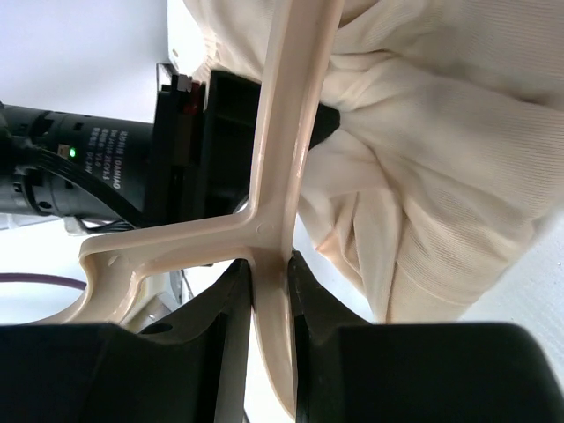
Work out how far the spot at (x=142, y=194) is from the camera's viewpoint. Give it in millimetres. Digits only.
179
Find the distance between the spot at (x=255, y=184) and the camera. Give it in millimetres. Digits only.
121
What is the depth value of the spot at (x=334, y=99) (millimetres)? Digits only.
226
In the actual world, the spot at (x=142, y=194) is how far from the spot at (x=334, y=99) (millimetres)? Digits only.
133
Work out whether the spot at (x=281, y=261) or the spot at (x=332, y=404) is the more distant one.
spot at (x=281, y=261)
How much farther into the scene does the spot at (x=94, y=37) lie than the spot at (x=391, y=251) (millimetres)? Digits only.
377
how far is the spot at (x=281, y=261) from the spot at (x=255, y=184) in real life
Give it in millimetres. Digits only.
31
